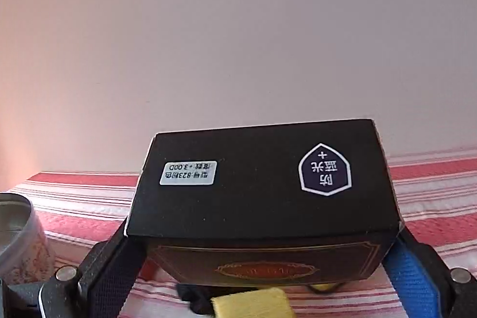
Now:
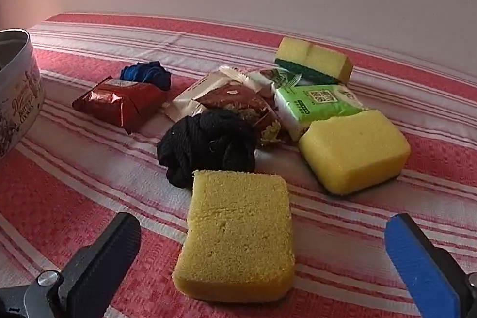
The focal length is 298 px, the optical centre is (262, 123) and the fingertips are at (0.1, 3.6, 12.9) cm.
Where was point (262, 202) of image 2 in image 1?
[268, 308]
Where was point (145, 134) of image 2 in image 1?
[159, 280]
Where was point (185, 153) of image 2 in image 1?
[201, 287]
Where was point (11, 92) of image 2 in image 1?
[31, 252]
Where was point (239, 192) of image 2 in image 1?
[250, 305]
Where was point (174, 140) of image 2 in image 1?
[187, 281]
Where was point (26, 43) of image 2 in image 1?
[32, 209]
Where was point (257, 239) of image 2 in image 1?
out of view
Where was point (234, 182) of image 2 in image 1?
[244, 300]
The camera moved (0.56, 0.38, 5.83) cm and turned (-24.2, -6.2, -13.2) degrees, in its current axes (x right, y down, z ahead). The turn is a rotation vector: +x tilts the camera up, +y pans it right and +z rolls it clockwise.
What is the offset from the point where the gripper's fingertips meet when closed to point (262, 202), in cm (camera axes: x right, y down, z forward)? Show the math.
In image 1: (268, 308)
Lens distortion: too large to triangulate
Estimated depth ≈ 13.7 cm
Right of the camera ≈ 0.0 cm
Down from the camera ≈ 3.8 cm
From the fingertips = (right, down, depth) − fingertips = (0.0, 3.8, 13.7) − (0.1, 3.6, 12.9) = (-0.1, 0.2, 0.8) cm
Would closing now pinch that exact spot? maybe
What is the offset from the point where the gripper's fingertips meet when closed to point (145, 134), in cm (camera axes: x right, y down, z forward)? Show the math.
In image 1: (159, 280)
Lens distortion: too large to triangulate
Estimated depth ≈ 21.4 cm
Right of the camera ≈ -8.9 cm
Down from the camera ≈ 0.9 cm
From the fingertips = (right, down, depth) − fingertips = (-8.9, 0.9, 21.4) − (0.1, 3.6, 12.9) = (-9.0, -2.7, 8.5) cm
Would closing now pinch that exact spot? no
